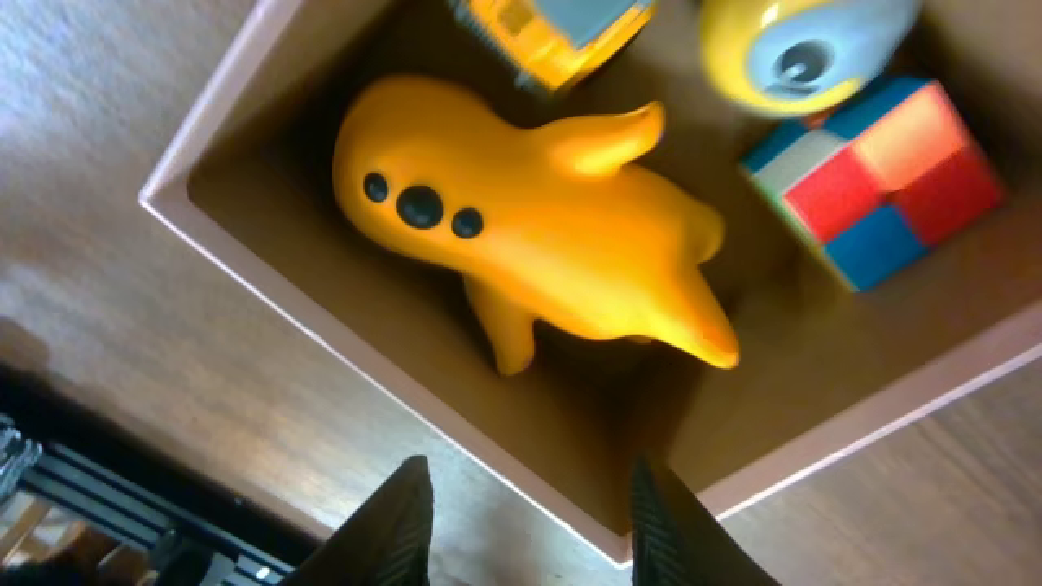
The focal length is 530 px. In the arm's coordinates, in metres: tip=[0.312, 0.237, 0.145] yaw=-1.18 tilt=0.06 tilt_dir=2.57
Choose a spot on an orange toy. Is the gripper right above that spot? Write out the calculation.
Orange toy: pixel (577, 241)
Going straight down, the gripper lands at: (531, 273)
Error right in the image: about 0.014 m
Error up in the image: about 0.010 m
Image right, in the arm's axes = (cos(yaw), sin(yaw)) = (cos(-1.18), sin(-1.18)) = (0.381, -0.925)
Image up, in the arm's axes = (-sin(yaw), cos(yaw)) = (0.925, 0.381)
Move = error right * image right + error up * image up = 0.014 * (0.381, -0.925) + 0.010 * (0.925, 0.381) = (0.015, -0.009) m
Goal = tip + move = (0.312, 0.237) + (0.015, -0.009) = (0.327, 0.228) m
Distance to move = sqrt(0.015^2 + (-0.009)^2) = 0.017 m
Lined up (within 0.02 m)? 0.017 < 0.02, so yes
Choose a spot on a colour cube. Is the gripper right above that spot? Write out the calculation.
Colour cube: pixel (873, 178)
Going straight down, the gripper lands at: (531, 273)
Error right in the image: about 0.107 m
Error up in the image: about 0.032 m
Image right, in the arm's axes = (cos(yaw), sin(yaw)) = (cos(-1.18), sin(-1.18)) = (0.381, -0.925)
Image up, in the arm's axes = (-sin(yaw), cos(yaw)) = (0.925, 0.381)
Move = error right * image right + error up * image up = 0.107 * (0.381, -0.925) + 0.032 * (0.925, 0.381) = (0.070, -0.087) m
Goal = tip + move = (0.312, 0.237) + (0.070, -0.087) = (0.382, 0.150) m
Distance to move = sqrt(0.070^2 + (-0.087)^2) = 0.112 m
Lined up (within 0.02 m)? 0.112 >= 0.02, so no
